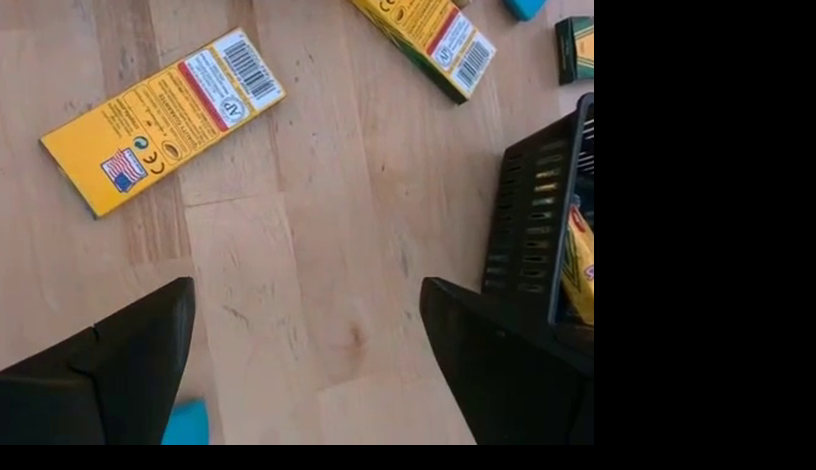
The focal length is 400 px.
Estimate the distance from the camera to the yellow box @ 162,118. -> I'd say 16.3 centimeters.
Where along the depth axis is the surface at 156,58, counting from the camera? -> The camera is 17.1 centimeters from the surface at 156,58.
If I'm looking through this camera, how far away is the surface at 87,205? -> Close to 16.0 centimeters.
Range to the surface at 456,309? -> 9.2 centimeters from the camera.
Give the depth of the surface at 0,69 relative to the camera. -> Around 14.8 centimeters.
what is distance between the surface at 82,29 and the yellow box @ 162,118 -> Estimated: 4.9 centimeters.
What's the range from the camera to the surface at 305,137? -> 19.8 centimeters.
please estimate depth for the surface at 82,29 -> It's 15.9 centimeters away.
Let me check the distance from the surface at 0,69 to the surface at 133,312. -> They're about 13.2 centimeters apart.
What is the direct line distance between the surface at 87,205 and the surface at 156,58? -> Just about 7.0 centimeters.
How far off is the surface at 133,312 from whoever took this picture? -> The surface at 133,312 sits about 8.0 centimeters away.
